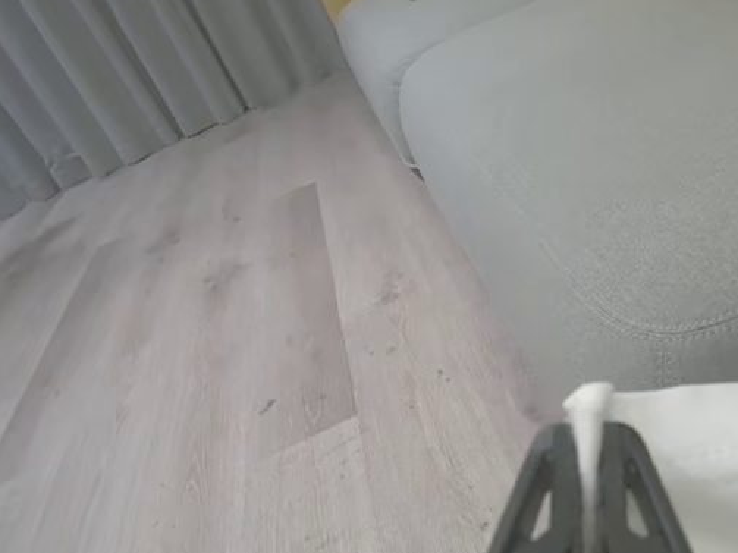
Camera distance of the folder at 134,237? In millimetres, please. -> I can't see the folder here.
